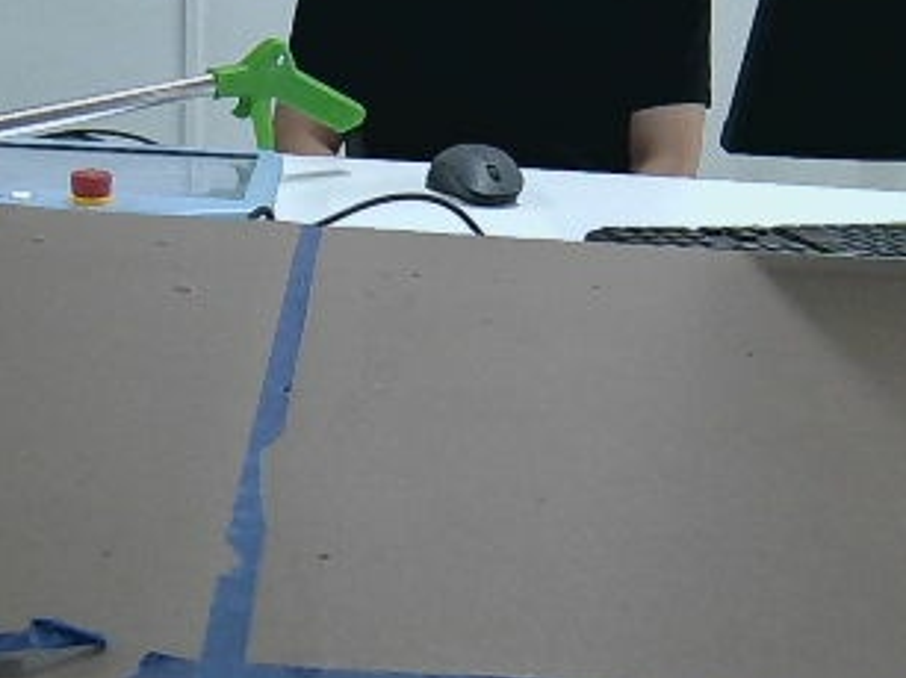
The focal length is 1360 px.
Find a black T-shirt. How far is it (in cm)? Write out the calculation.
Pixel: (482, 28)
Edges: (299, 7), (709, 7)
Apparent span = 709 - 299 = 410 px
Physical span ~ 46.6 cm
Distance = focal length * physical span / apparent span = 1360 * 46.6 / 410 = 154.6 cm
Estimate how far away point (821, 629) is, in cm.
33.2
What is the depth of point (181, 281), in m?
0.563
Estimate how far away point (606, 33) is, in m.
1.517
